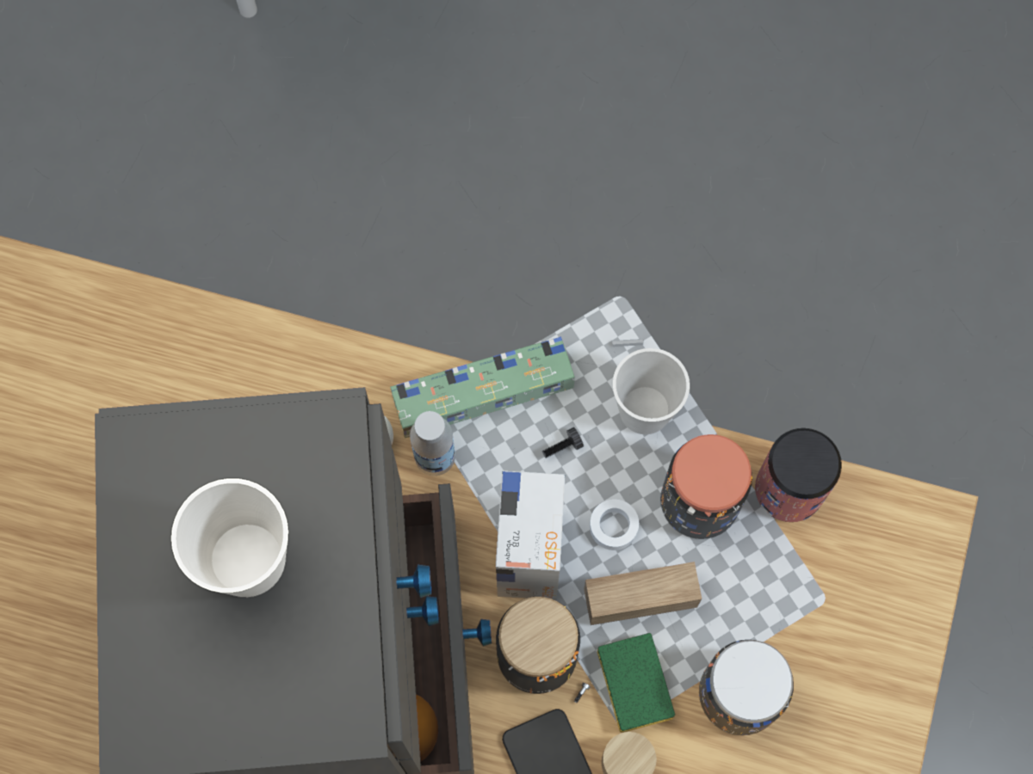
Q: Is the box seen at (486, 384) further away from the camera than the cup seen at (231, 537)?
A: Yes
Q: Which one is farther, camera-wise: the jar seen at (537, 645) or point (839, 377)?
A: Point (839, 377)
Q: What's the distance to point (483, 353) from the camera position in centimeters? Spell it out.
A: Two hundred sixty-six centimetres
Q: What distance is point (362, 771) from the camera at in centimeters? Spell it out.
A: One hundred forty-five centimetres
Q: Estimate the distance between the camera and point (226, 80). Measure in centimeters. Spell it out.
A: Two hundred eighty centimetres
Q: Estimate the distance between the camera and point (1005, 369). Measure in centimeters. Spell it out.
A: Two hundred sixty-five centimetres
Q: How much is the distance from the jar seen at (537, 645) to the cup seen at (231, 537) in centimeters? Spell it out.
A: Forty centimetres
